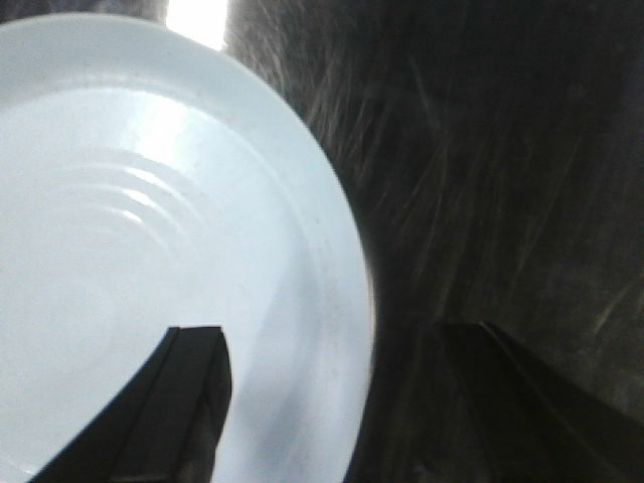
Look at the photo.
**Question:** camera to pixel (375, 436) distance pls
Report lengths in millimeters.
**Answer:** Around 142 mm

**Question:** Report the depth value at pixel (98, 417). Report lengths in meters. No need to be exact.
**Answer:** Around 0.08 m

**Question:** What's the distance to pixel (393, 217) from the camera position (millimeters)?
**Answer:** Around 156 mm

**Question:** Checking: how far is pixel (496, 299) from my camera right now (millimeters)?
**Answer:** Around 145 mm

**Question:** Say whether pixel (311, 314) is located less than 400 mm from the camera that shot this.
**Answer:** Yes

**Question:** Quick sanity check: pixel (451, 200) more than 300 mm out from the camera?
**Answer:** No

